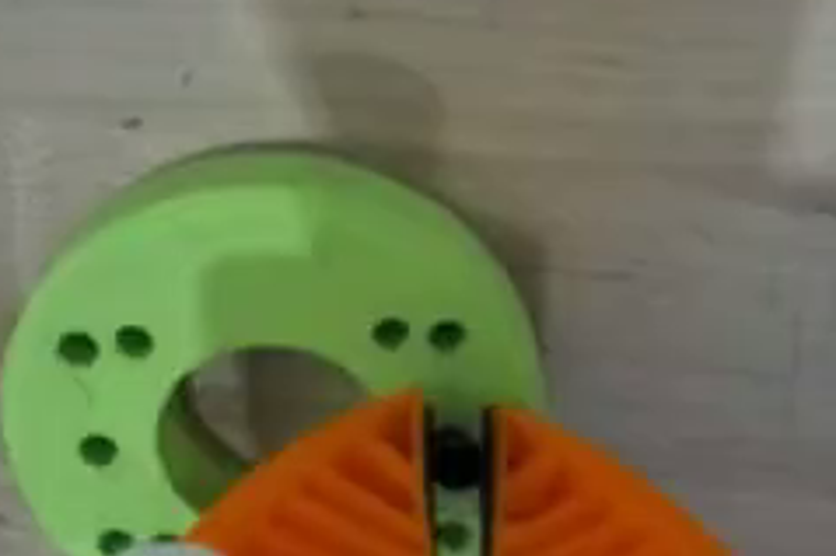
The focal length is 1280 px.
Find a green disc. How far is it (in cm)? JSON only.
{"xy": [264, 246], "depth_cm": 18.9}
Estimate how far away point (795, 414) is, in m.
0.227
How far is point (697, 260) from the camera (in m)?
0.212
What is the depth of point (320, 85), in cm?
19.7
